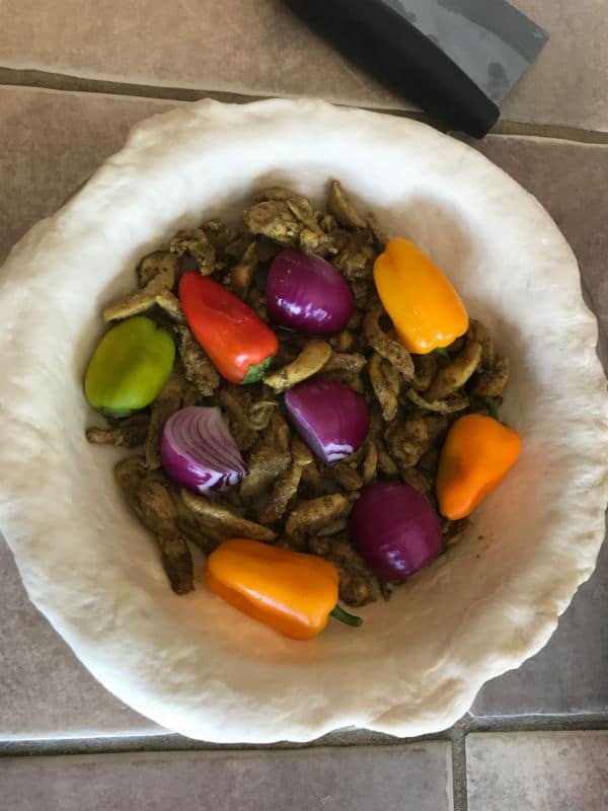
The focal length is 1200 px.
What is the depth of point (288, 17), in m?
0.754
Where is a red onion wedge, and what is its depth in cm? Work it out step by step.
Pixel: (394, 529)
Edge pixels: (374, 485), (413, 572)
Size in the image = sqrt((413 - 374)^2 + (572 - 485)^2) = 95 px
True size ≈ 4.9 cm
Depth = focal length * true size / size in the image = 1200 * 4.9 / 95 = 61.9 cm
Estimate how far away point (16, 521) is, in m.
0.551
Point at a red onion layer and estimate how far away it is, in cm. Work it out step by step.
Pixel: (201, 450)
Edge pixels: (172, 415), (229, 487)
Size in the image = sqrt((229 - 172)^2 + (487 - 415)^2) = 92 px
True size ≈ 4.6 cm
Depth = focal length * true size / size in the image = 1200 * 4.6 / 92 = 60.0 cm
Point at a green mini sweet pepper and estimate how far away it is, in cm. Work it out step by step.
Pixel: (129, 367)
Edge pixels: (99, 411), (157, 324)
Size in the image = sqrt((157 - 99)^2 + (411 - 324)^2) = 105 px
True size ≈ 5.2 cm
Depth = focal length * true size / size in the image = 1200 * 5.2 / 105 = 59.4 cm
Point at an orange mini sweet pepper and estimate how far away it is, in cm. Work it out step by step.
Pixel: (276, 587)
Edge pixels: (207, 559), (361, 621)
Size in the image = sqrt((361 - 207)^2 + (621 - 559)^2) = 166 px
True size ≈ 8.1 cm
Depth = focal length * true size / size in the image = 1200 * 8.1 / 166 = 58.6 cm
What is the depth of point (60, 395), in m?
0.589
